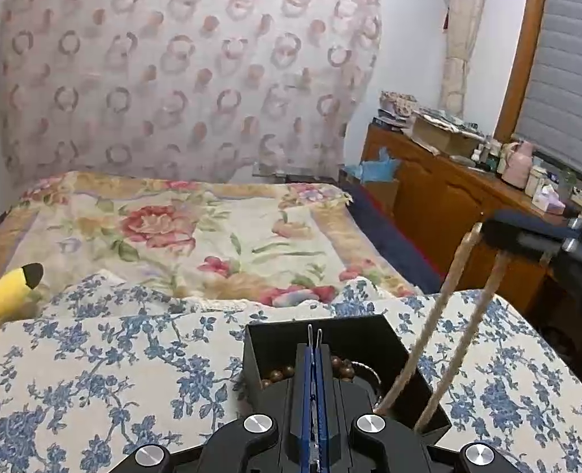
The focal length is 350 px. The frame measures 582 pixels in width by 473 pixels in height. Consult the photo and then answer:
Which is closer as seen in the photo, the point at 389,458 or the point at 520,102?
the point at 389,458

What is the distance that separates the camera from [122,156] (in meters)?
1.85

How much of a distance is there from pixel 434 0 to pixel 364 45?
70.5 centimetres

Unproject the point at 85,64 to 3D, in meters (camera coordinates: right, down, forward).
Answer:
(-1.148, -0.978, 1.512)

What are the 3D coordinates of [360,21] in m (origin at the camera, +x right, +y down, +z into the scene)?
(0.408, -1.374, 1.867)

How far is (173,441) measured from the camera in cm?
22.1

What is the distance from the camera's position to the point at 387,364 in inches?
11.42

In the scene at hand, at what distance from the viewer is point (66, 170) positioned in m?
1.74

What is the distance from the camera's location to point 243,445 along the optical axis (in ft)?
0.23

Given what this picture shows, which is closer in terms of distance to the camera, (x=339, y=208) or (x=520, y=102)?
(x=339, y=208)

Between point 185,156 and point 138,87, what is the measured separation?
51.9cm

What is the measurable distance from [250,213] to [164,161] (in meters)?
1.02

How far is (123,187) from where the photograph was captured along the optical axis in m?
1.23

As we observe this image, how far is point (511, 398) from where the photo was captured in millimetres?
295

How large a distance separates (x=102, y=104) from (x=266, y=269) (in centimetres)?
149.4

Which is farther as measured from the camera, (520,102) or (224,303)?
(520,102)

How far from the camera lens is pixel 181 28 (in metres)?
1.62

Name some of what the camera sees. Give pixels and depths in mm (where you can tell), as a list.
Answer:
- open black box [269, 342]: 279 mm
- pale pearl necklace [461, 347]
- cluttered wooden cabinet [455, 183]: 1594 mm
- floral blanket [178, 229]: 1065 mm
- brown bead bracelet [342, 367]
